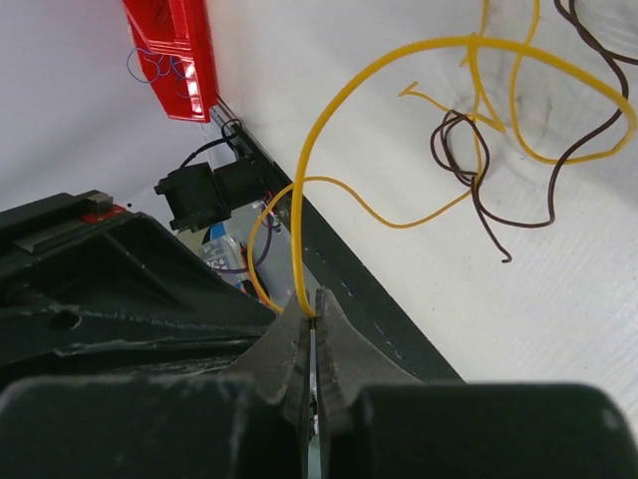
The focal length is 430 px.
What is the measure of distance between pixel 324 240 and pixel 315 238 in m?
0.03

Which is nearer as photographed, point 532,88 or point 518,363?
point 532,88

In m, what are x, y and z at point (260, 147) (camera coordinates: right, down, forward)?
(-0.084, -0.129, 0.590)

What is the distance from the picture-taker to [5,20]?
62.3cm

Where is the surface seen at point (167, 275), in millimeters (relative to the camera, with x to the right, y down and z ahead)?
(-66, 15, 182)

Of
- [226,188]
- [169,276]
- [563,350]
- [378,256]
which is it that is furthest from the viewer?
[226,188]

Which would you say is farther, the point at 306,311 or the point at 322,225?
the point at 322,225

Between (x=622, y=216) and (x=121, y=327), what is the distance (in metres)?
0.21

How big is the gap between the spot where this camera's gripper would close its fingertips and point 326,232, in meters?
0.35

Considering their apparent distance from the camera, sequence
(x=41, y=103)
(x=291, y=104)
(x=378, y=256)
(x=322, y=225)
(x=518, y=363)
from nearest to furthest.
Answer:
(x=518, y=363)
(x=378, y=256)
(x=291, y=104)
(x=322, y=225)
(x=41, y=103)

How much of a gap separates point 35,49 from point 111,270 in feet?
2.26

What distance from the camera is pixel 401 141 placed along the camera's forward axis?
30.2 centimetres

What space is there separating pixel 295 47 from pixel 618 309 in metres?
0.32

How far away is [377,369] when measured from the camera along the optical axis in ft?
0.25

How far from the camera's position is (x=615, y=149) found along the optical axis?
17.6cm

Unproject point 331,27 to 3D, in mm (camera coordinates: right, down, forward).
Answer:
(8, -160, 320)

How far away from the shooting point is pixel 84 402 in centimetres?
3.1

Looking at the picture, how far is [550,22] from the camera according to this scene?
0.18 m

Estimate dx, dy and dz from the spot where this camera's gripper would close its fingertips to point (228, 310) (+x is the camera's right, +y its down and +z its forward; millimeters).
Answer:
(-34, 13, 26)

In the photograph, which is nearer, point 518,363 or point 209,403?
point 209,403

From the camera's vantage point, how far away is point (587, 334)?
0.23 meters

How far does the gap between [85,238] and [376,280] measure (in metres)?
0.30

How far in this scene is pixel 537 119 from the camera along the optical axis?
0.663 feet

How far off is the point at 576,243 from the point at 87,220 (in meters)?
0.23

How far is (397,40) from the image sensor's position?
264mm

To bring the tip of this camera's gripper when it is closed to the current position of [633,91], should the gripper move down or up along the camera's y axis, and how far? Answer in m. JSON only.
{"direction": "up", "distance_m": 0.073}

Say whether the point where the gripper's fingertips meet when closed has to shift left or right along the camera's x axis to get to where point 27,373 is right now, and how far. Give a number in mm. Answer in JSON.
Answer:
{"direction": "left", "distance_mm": 90}
